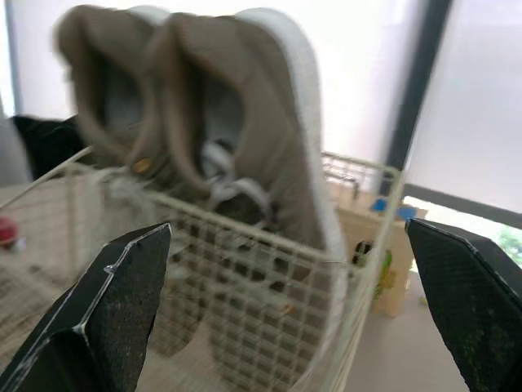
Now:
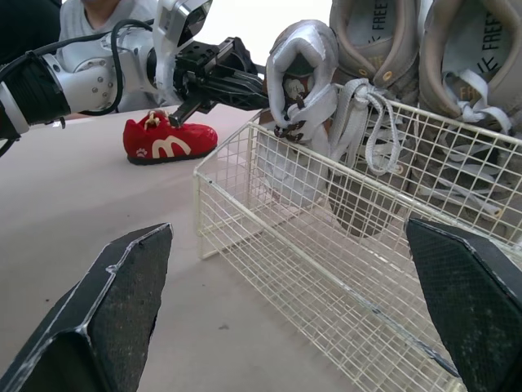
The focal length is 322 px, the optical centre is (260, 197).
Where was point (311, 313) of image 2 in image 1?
out of view
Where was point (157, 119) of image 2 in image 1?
out of view
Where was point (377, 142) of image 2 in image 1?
hidden
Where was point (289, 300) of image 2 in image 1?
out of view
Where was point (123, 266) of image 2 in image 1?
on the gripper
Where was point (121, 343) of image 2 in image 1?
on the gripper
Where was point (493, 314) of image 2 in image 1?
on the gripper
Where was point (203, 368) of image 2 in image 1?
out of view
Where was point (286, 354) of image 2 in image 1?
out of view
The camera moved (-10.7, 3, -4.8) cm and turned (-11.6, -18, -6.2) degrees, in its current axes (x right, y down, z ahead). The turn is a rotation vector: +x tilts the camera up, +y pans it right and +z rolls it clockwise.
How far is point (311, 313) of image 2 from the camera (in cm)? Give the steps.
Same point in image 1: out of view, so can't triangulate
Depth ≈ 30.3 cm
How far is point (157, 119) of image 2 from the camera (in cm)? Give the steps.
Same point in image 1: out of view, so can't triangulate
Depth ≈ 51.3 cm
